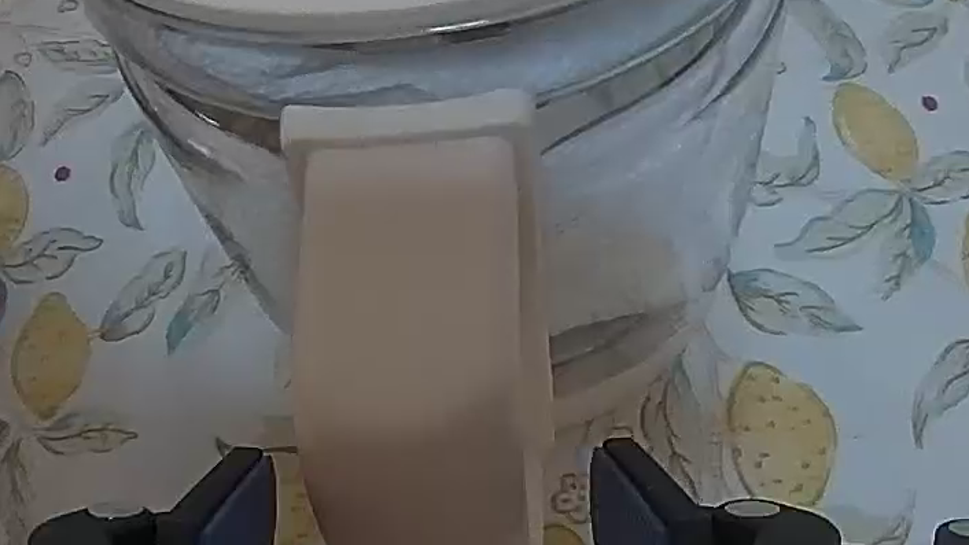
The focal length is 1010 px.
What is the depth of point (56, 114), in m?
0.362
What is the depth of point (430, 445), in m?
0.132
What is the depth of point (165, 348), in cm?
30.5
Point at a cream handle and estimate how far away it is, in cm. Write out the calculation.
Position in the image: (417, 288)
Endpoints: (293, 373), (548, 357)
Size in pixels = √((548 − 293)² + (373 − 357)²) = 256 px
Actual size ≈ 3.5 cm
Distance from the camera = focal length × actual size / size in pixels = 1010 × 3.5 / 256 = 13.8 cm
